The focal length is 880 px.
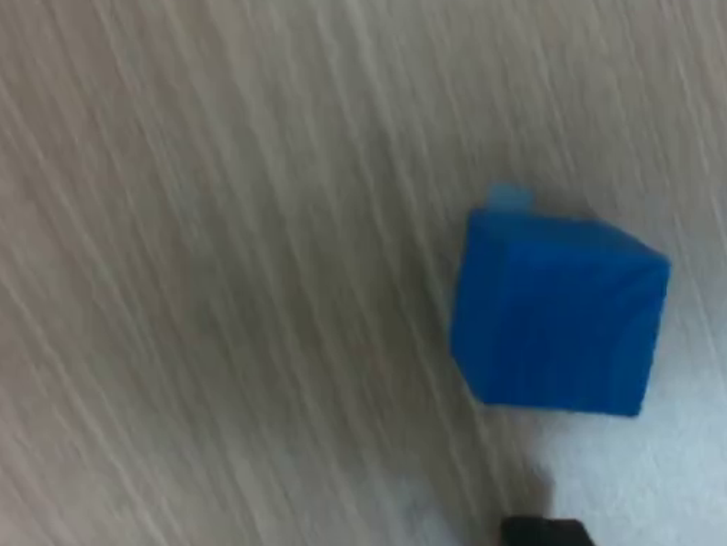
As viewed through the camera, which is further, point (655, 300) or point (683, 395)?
point (683, 395)

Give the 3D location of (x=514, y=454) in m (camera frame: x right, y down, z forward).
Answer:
(0.028, 0.033, 0.163)

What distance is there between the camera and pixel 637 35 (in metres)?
0.145

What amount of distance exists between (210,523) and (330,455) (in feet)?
0.083

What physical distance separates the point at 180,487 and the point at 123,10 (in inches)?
3.25

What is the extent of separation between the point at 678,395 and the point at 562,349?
44mm

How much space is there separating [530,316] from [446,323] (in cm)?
2.9

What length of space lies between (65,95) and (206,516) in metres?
0.078

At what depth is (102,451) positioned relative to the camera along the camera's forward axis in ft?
0.515

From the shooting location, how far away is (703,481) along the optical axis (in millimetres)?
167

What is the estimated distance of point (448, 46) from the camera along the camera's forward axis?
0.143 metres

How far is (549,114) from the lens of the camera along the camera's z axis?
0.482ft

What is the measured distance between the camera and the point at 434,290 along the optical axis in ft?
0.503

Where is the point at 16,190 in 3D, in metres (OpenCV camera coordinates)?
(-0.056, -0.013, 0.144)

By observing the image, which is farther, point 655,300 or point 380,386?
point 380,386

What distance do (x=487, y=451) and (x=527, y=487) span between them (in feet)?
0.036

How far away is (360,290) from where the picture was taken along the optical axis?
153 millimetres

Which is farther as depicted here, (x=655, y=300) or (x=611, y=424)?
(x=611, y=424)

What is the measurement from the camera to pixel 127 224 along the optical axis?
14.7cm

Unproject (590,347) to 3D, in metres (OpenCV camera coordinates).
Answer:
(0.034, 0.011, 0.130)

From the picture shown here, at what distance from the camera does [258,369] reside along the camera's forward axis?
0.155 metres
